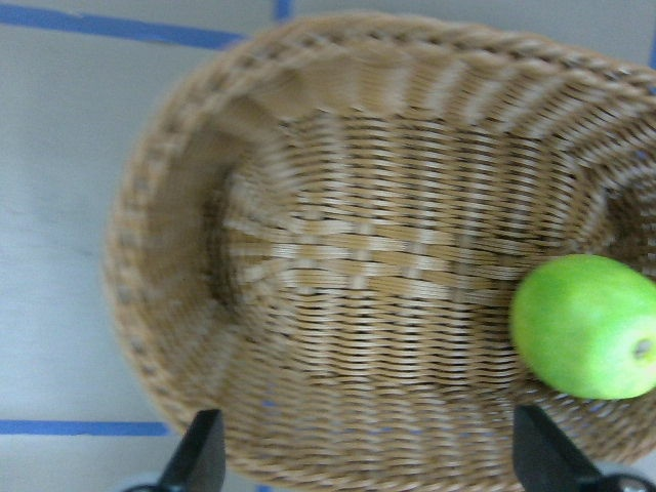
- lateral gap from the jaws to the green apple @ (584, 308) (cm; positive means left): -11.9
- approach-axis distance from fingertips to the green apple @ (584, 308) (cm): 8.8
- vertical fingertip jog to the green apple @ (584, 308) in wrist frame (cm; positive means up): +1.8
